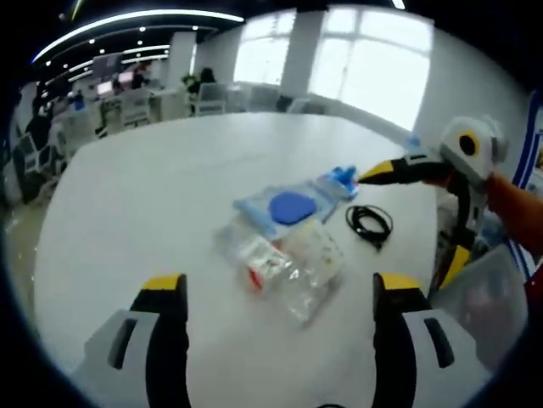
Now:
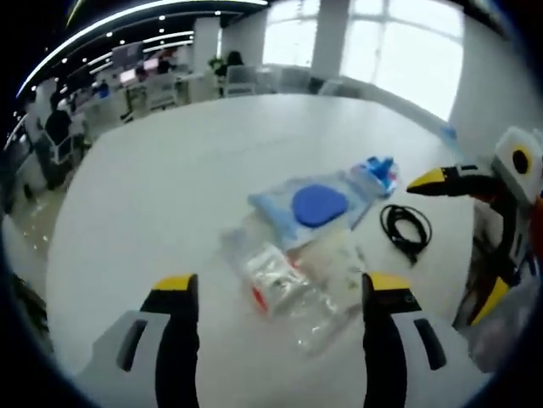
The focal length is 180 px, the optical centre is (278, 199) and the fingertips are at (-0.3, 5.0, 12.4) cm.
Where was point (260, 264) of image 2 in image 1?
[252, 251]
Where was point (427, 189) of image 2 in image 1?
[378, 179]
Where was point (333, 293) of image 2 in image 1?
[313, 269]
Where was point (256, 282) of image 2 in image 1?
[251, 264]
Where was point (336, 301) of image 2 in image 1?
[316, 276]
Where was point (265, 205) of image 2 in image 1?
[248, 208]
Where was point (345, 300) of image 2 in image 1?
[324, 274]
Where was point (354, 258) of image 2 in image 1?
[326, 240]
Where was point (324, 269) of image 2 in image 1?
[303, 252]
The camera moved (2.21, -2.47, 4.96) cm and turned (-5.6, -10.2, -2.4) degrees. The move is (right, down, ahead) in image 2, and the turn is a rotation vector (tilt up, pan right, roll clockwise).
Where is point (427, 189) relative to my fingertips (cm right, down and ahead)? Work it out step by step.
Same point in image 1: (378, 179)
Lens distortion: too large to triangulate
Depth by eye ≈ 14.5 cm
Right of the camera ≈ 16.0 cm
Down from the camera ≈ -1.2 cm
Offset = (right, down, depth) − fingertips = (16.0, -1.2, 14.5) − (-0.3, 5.0, 12.4) = (16.3, -6.2, 2.1) cm
Between the fingers? no
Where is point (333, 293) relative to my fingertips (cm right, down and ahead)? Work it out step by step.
Same point in image 1: (313, 269)
Lens distortion: too large to triangulate
Depth by eye ≈ 15.8 cm
Right of the camera ≈ 5.5 cm
Down from the camera ≈ 9.4 cm
Offset = (right, down, depth) − fingertips = (5.5, 9.4, 15.8) − (-0.3, 5.0, 12.4) = (5.8, 4.4, 3.4) cm
Between the fingers? no
